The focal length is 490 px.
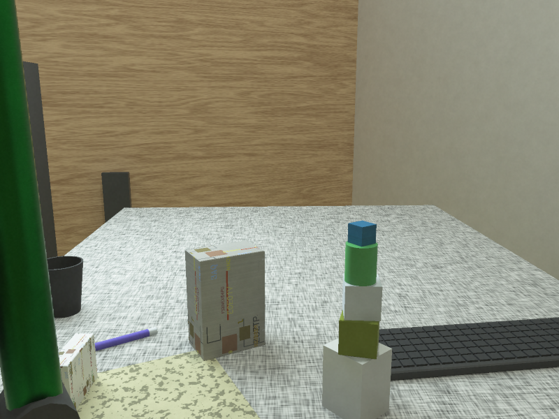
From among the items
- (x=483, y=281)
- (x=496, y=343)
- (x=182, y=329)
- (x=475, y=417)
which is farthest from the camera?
(x=483, y=281)

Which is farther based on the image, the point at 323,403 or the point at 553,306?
the point at 553,306

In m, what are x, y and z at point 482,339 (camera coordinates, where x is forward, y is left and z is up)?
(0.766, -0.315, -0.201)

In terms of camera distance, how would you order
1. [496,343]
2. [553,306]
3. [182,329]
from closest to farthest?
1. [496,343]
2. [182,329]
3. [553,306]

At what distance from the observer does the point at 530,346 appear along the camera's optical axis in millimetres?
742

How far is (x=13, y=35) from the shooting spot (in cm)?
37.6

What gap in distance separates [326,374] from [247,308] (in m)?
0.185

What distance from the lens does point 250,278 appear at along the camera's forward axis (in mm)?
744

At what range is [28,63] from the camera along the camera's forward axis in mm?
1605

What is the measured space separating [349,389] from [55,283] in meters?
0.548

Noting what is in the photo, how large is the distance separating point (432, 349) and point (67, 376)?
502mm

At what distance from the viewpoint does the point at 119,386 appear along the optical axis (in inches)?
26.28

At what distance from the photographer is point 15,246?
15.59 inches

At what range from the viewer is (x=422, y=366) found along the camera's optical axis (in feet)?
2.269

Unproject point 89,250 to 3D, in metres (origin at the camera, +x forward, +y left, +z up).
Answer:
(1.274, 0.489, -0.105)

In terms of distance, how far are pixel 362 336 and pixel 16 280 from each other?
1.195ft

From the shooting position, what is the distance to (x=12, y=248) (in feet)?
1.297

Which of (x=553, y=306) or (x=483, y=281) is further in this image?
(x=483, y=281)

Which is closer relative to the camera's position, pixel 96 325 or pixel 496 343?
pixel 496 343

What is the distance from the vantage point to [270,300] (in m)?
0.954

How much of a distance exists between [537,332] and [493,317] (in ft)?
0.320

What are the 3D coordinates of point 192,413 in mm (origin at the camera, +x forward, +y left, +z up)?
(611, 108, -252)

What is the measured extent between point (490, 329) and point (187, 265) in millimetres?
494
